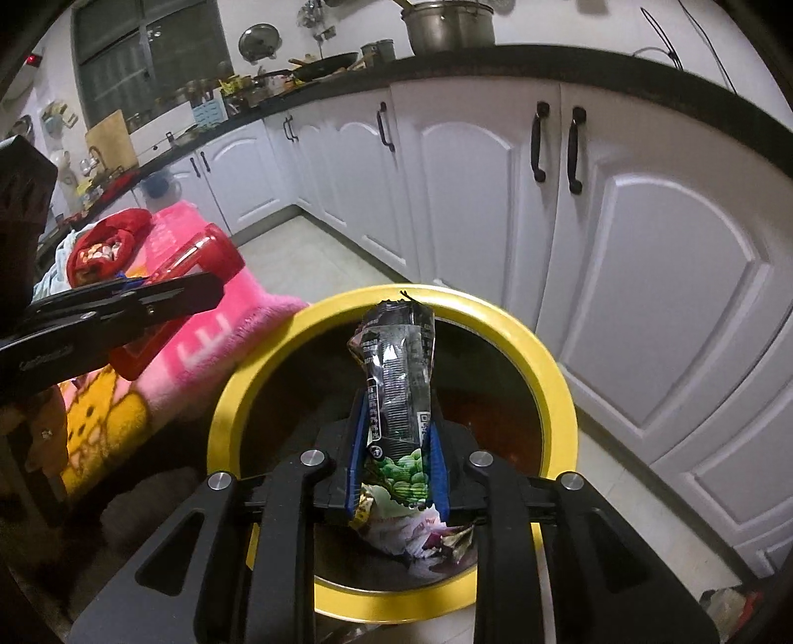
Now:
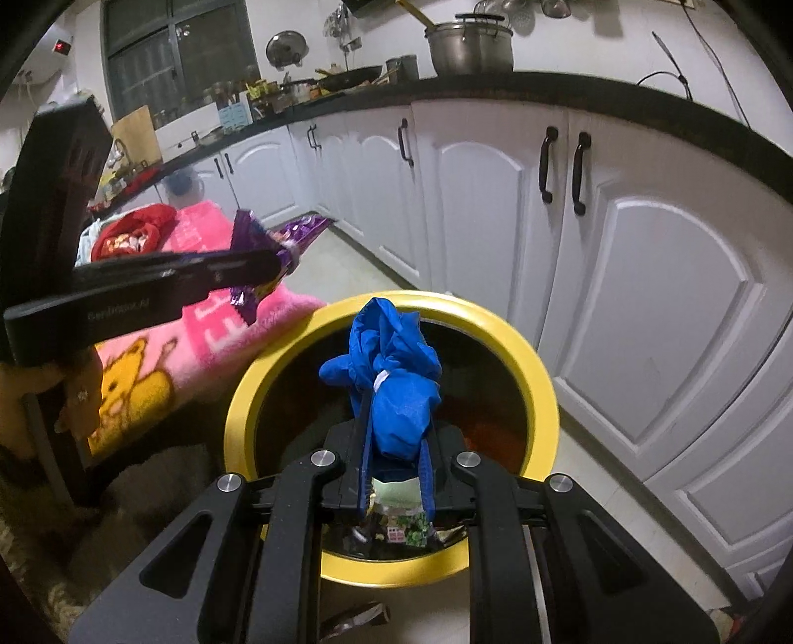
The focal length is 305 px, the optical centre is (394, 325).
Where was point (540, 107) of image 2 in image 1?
[529, 81]
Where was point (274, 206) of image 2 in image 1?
[254, 202]
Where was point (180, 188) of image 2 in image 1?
[156, 191]
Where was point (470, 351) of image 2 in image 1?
[471, 348]
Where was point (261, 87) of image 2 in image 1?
[235, 82]
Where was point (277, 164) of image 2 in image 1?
[254, 159]
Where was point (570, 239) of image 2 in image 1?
[566, 220]
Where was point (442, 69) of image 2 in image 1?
[420, 48]
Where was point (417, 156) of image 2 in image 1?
[398, 140]
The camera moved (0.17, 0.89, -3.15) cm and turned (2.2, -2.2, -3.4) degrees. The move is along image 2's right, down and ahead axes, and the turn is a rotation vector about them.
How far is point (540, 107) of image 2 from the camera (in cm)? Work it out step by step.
Match in image 1: (529, 81)
Lens distortion: too large to triangulate
Depth by eye ≈ 32.2 cm
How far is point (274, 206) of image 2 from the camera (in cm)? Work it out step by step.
Match in image 1: (254, 202)
Lens distortion: too large to triangulate
Depth by eye ≈ 164.0 cm
